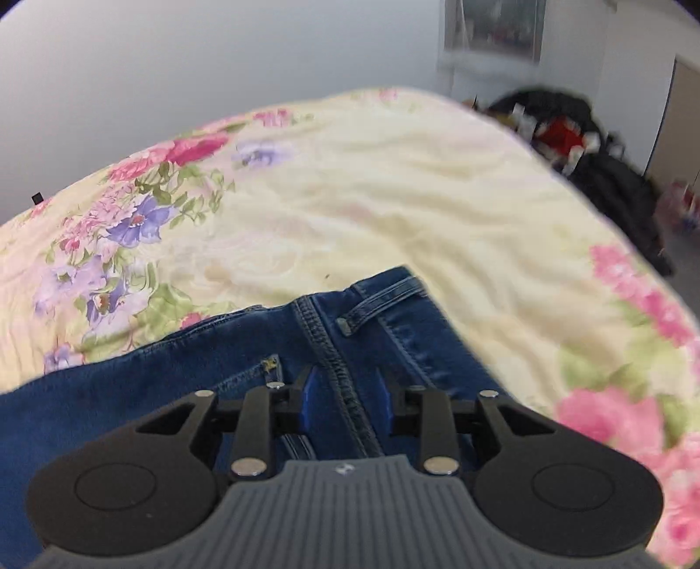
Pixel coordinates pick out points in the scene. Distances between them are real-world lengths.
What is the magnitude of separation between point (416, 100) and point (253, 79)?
1173mm

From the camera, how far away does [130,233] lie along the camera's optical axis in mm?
354

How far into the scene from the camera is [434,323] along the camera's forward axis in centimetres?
20.2

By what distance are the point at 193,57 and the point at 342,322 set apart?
5.256 feet

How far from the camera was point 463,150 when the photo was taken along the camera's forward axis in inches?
15.92

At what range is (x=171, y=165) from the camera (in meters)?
0.441

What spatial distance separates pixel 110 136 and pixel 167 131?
324 mm

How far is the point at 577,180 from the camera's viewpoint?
1.187 m

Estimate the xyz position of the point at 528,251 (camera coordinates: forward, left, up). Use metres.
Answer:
(0.273, -0.170, 0.041)

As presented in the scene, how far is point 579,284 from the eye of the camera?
9.46 inches

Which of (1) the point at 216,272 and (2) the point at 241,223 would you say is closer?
(1) the point at 216,272

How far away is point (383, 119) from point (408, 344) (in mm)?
417

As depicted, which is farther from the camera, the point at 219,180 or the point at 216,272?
the point at 219,180

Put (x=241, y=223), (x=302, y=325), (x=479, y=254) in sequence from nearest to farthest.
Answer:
(x=302, y=325) → (x=479, y=254) → (x=241, y=223)

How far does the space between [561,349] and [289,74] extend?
1.640 meters

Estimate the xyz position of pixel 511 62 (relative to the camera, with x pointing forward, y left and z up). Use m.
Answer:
(1.522, -1.066, 1.496)

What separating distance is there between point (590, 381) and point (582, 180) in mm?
1436

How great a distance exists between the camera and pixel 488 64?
152.4cm

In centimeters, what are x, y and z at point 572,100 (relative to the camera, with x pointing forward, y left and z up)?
(135.3, -135.2, 115.9)

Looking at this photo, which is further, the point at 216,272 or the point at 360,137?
the point at 360,137

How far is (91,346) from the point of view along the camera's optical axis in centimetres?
24.9

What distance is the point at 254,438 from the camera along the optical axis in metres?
0.066

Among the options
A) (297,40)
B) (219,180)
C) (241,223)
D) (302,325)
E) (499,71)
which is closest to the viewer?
(302,325)
